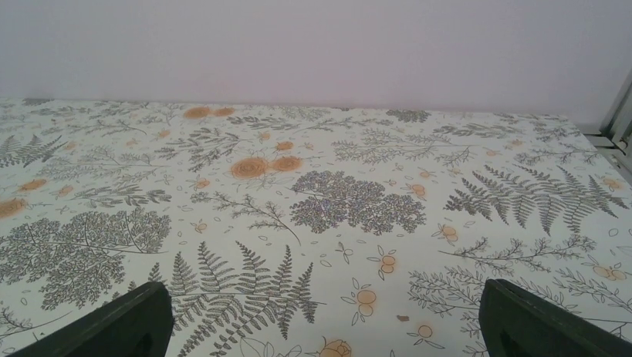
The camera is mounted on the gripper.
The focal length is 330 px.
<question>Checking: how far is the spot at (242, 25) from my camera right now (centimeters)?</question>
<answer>43.2cm.</answer>
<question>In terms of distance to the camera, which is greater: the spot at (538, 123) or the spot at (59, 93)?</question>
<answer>The spot at (59, 93).</answer>
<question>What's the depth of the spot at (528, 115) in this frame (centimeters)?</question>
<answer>42.6cm.</answer>
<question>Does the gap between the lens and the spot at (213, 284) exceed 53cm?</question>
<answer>No.</answer>
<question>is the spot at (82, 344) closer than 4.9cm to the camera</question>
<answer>No.</answer>
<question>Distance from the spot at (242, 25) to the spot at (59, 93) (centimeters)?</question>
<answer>36.2cm.</answer>
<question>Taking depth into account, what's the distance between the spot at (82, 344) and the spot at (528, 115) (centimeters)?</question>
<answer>49.9cm.</answer>
